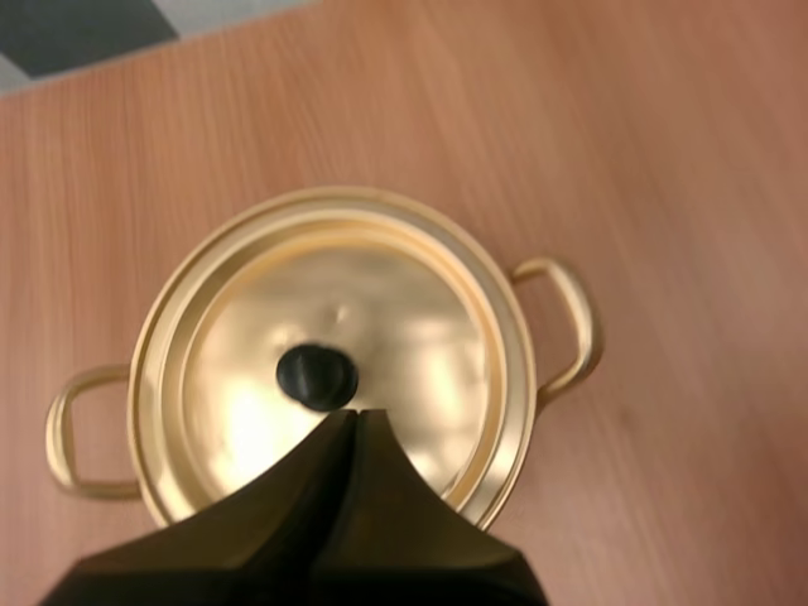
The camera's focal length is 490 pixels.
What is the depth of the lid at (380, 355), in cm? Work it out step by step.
True span: about 17.4 cm
Opposite edges: (135, 354), (532, 357)
Span in the image = sqrt((532 - 135)^2 + (357 - 354)^2) = 397 px
Depth = focal length * true span / span in the image = 490 * 17.4 / 397 = 21.5 cm
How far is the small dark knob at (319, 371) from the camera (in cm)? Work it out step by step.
True span: about 2.3 cm
Opposite edges: (303, 405), (331, 348)
Span in the image = sqrt((331 - 303)^2 + (405 - 348)^2) = 64 px
Depth = focal length * true span / span in the image = 490 * 2.3 / 64 = 17.6 cm
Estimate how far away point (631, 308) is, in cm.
26.8
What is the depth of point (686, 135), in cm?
29.1
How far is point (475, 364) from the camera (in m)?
0.209
